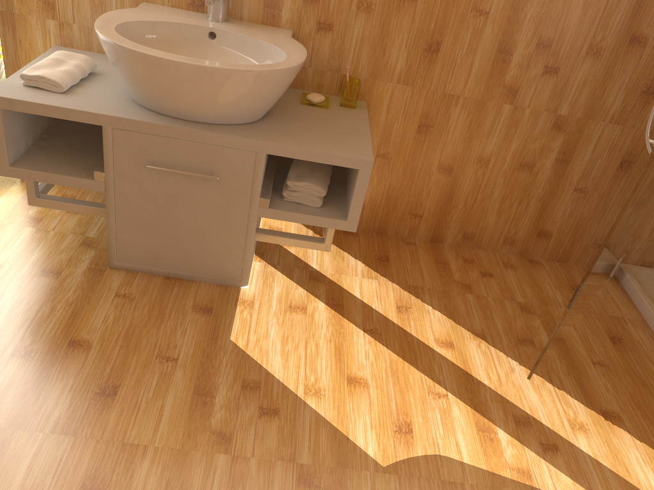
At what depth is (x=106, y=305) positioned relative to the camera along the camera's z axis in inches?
71.3

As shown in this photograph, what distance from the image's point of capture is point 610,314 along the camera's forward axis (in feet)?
7.48

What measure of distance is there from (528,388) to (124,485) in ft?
4.11

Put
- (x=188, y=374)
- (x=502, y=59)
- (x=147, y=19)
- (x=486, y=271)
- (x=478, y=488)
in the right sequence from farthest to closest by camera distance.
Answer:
(x=486, y=271), (x=502, y=59), (x=147, y=19), (x=188, y=374), (x=478, y=488)

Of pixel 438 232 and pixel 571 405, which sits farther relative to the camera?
pixel 438 232

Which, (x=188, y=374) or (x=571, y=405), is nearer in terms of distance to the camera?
(x=188, y=374)

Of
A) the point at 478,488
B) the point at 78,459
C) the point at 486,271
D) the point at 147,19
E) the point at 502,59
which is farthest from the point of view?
the point at 486,271

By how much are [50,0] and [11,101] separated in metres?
0.53

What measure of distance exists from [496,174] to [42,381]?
1.77 metres

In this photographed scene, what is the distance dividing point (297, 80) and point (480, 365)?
1202 millimetres

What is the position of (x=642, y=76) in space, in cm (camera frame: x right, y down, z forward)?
(115, -61, 206)

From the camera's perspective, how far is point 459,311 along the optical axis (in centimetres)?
212

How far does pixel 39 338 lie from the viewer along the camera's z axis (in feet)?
5.43

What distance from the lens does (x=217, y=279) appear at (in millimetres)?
1983

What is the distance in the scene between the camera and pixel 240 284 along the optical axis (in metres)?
1.99

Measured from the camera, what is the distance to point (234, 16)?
1958 mm

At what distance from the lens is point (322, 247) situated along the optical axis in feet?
6.35

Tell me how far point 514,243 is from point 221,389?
4.85 ft

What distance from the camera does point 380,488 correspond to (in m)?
1.46

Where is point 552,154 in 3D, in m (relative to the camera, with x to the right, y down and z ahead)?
(0.89, -0.36, 2.24)

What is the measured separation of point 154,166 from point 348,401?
3.01ft

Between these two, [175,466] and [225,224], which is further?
[225,224]

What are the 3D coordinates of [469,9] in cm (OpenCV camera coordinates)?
(49, -80, 194)
